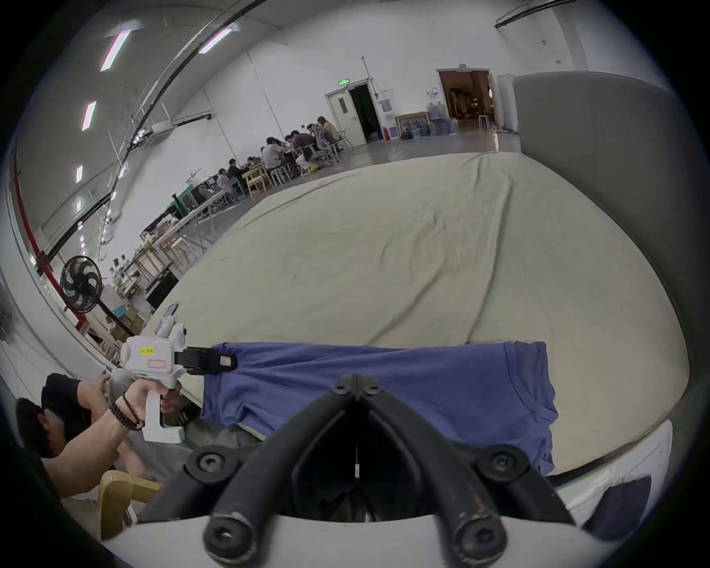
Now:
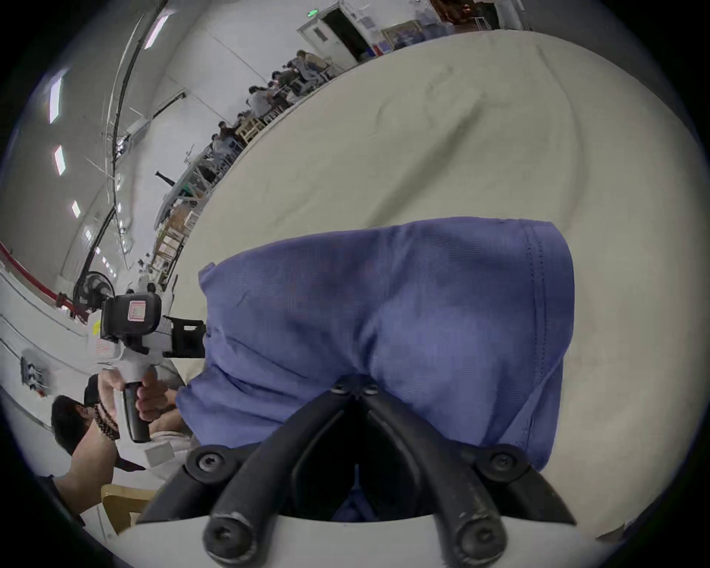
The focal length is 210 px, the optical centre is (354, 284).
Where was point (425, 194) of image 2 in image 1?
[397, 326]
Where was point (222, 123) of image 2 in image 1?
[232, 161]
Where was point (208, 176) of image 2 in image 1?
[202, 206]
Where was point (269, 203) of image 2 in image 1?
[299, 293]
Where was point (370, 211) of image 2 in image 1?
[371, 328]
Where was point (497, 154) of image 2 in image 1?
[435, 310]
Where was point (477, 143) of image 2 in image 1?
[428, 301]
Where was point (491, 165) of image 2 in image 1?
[430, 316]
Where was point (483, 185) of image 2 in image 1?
[423, 326]
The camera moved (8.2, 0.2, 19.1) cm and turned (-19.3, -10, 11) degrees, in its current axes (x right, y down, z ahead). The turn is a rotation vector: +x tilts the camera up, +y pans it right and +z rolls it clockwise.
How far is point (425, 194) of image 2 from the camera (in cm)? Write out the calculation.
In image 1: (397, 326)
Lens distortion: too large to triangulate
Estimated depth ≈ 14.4 cm
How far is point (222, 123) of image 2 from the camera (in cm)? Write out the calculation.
In image 1: (232, 161)
Lens distortion: too large to triangulate
Estimated depth ≈ 384.4 cm
